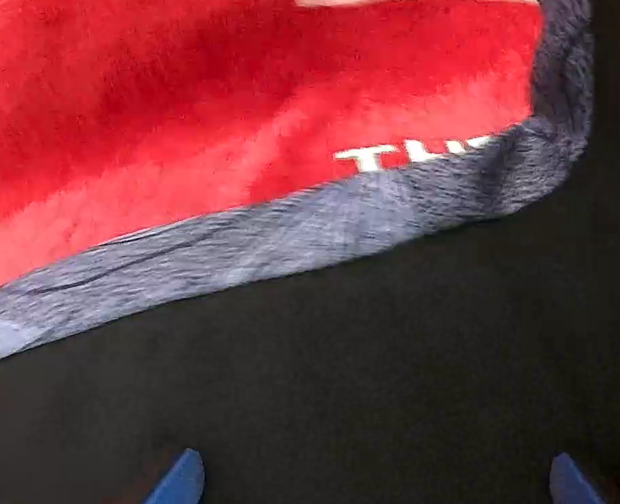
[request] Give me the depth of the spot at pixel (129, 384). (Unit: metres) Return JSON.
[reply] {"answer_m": 0.141}
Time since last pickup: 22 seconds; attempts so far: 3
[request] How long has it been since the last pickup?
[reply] 22 seconds
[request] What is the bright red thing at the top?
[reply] A piece of fuzzy fabric
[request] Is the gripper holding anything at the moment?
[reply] No, the gripper doesn't appear to be holding or touching anything.
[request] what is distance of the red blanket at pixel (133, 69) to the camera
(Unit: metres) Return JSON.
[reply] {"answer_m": 0.181}
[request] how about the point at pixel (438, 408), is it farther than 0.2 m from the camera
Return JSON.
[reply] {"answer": false}
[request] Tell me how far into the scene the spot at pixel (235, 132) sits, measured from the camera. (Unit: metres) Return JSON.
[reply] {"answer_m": 0.213}
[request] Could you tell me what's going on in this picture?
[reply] A piece of soft red fabric with a heathered grey edge and some white lettering lies on a plain black surface. Two blue gripper tips show at the bottom of the view.
